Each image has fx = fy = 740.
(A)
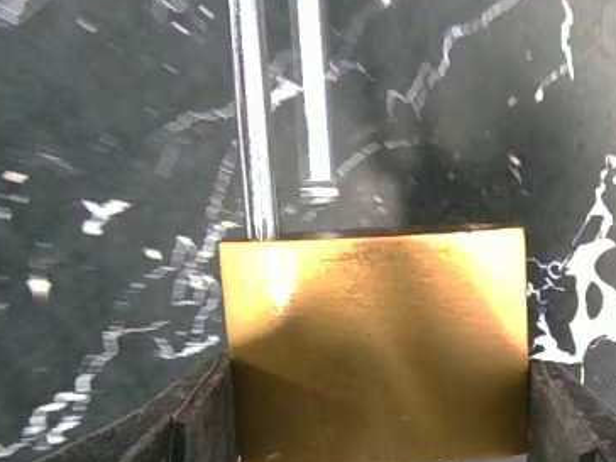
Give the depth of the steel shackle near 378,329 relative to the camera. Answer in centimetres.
13.3 centimeters.
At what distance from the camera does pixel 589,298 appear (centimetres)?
18.8 centimeters.
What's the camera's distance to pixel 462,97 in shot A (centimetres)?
19.2 centimeters.
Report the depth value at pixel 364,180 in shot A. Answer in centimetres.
20.5 centimeters.
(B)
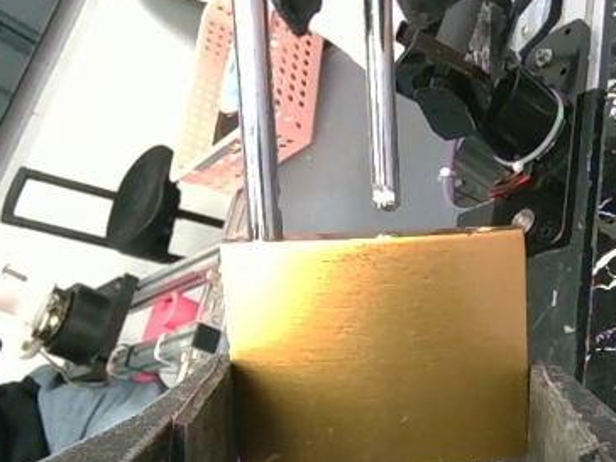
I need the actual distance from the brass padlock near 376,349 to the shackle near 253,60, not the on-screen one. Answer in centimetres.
5.7 centimeters.
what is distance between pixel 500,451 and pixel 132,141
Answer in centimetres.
247.2 centimeters.
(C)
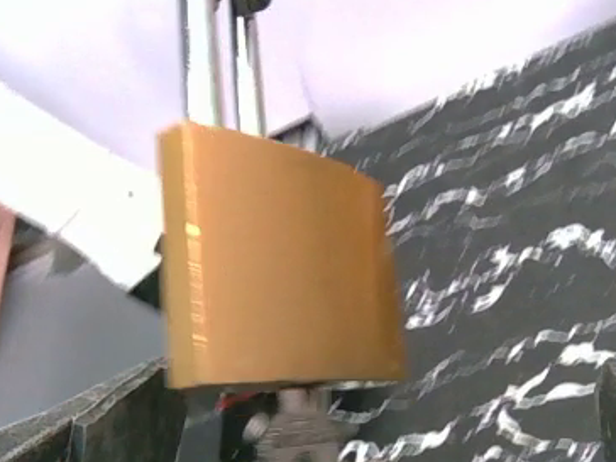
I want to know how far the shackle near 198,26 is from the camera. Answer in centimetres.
14.3 centimeters.
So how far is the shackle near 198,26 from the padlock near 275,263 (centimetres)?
4.7 centimeters.
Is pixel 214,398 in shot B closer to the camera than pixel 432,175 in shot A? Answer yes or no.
Yes.
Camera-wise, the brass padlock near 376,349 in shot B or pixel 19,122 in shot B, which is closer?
The brass padlock near 376,349 in shot B.
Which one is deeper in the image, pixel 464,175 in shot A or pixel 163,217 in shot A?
Pixel 163,217 in shot A.
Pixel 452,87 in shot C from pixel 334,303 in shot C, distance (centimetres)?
64.0 centimeters.
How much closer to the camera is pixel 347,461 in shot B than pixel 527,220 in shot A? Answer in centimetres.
5.6 centimeters.
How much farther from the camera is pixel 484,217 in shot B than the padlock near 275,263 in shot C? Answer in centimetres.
42.5 centimeters.
